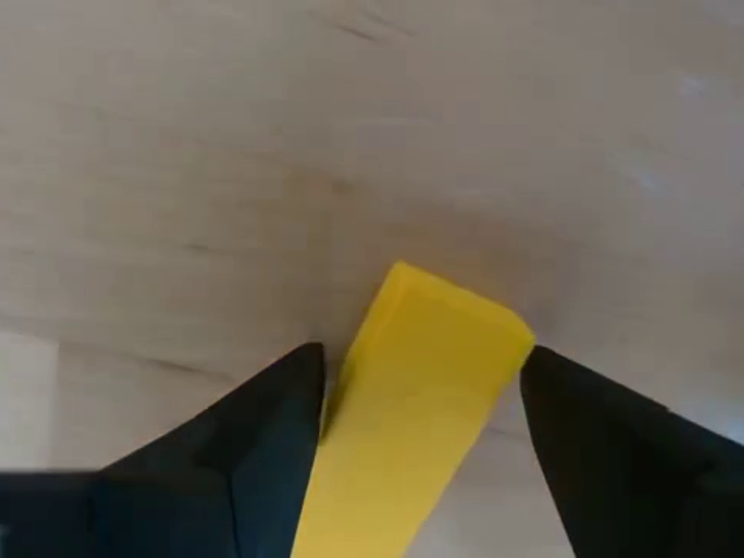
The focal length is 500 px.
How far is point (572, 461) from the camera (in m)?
0.082
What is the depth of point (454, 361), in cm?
9.5
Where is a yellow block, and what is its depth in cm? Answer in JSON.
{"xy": [420, 403], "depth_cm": 9.7}
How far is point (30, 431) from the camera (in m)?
0.111
